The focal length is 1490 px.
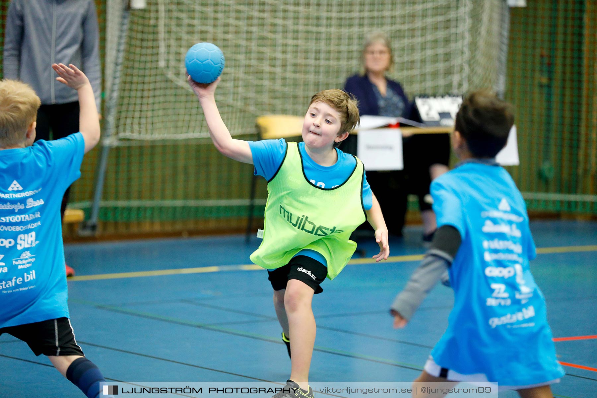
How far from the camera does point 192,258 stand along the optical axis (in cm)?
1195

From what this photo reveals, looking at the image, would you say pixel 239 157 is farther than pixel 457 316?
Yes

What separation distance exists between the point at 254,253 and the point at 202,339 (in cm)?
142

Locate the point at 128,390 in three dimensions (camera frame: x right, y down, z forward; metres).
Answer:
(-0.59, 0.67, 5.19)

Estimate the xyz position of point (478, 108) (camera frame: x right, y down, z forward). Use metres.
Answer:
(0.48, -0.24, 3.98)

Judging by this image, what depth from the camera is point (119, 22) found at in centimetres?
1302

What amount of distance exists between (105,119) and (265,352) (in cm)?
663

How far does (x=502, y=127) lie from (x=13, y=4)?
17.8 ft

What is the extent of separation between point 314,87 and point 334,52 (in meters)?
0.48

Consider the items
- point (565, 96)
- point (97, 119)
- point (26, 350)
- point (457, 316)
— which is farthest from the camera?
point (565, 96)

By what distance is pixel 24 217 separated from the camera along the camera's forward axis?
4.45 meters

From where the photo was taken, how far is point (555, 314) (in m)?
8.09

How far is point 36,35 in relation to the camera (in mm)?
8922

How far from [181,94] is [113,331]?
23.5 feet

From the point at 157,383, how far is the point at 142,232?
8803 mm

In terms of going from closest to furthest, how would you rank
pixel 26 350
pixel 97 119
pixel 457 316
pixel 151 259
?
1. pixel 457 316
2. pixel 97 119
3. pixel 26 350
4. pixel 151 259

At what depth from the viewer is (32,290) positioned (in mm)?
4410

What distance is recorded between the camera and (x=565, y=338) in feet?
23.1

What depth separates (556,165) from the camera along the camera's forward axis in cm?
1842

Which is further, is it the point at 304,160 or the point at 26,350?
the point at 26,350

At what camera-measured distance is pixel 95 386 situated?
431 cm

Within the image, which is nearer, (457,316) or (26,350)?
(457,316)

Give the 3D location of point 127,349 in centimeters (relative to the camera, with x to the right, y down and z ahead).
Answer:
(-73, 65, 640)
